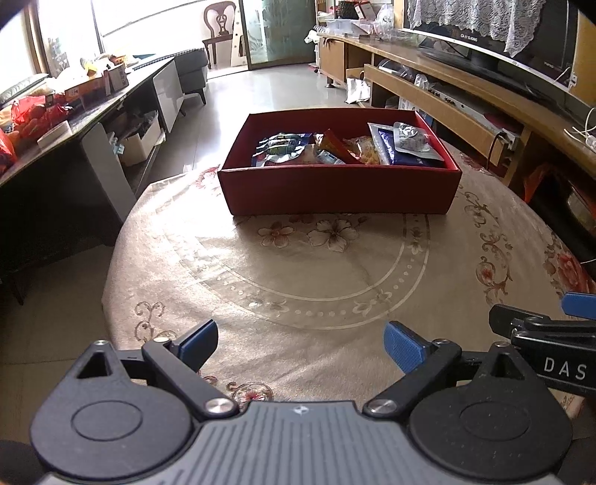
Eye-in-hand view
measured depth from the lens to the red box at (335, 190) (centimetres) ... 29
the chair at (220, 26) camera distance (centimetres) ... 238
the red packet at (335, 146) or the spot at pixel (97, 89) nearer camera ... red packet at (335, 146)
